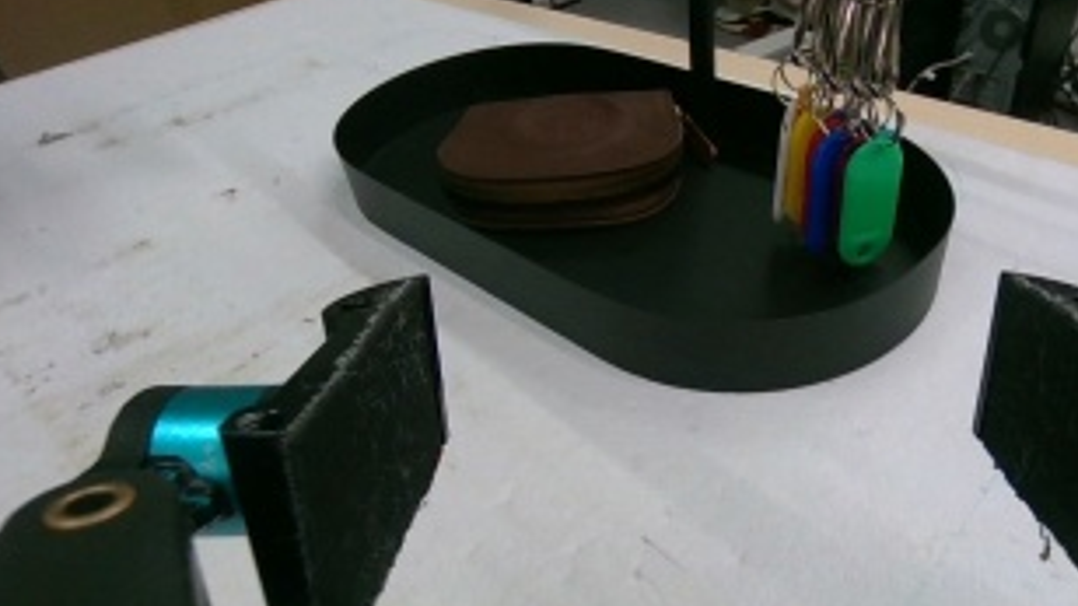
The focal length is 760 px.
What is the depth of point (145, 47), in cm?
57.1
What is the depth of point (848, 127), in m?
0.254
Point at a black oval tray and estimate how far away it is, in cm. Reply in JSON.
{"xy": [691, 295], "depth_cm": 28.7}
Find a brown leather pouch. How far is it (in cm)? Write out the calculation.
Position in the image: (554, 162)
Edges: (439, 159), (680, 159)
Size in pixels = 680 - 439 = 241 px
Physical size ≈ 10.4 cm
Distance from the camera = focal length · physical size / size in pixels = 760 · 10.4 / 241 = 32.8 cm
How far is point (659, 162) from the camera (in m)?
0.315
